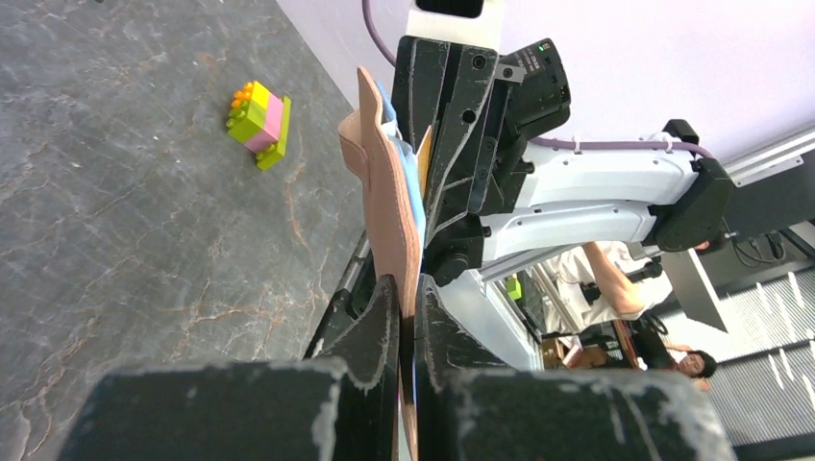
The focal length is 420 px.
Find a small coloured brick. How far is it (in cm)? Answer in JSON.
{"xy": [258, 123], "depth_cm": 41.0}
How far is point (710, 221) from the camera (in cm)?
44.7
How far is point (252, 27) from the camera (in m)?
0.540
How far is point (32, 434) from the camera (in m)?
0.202
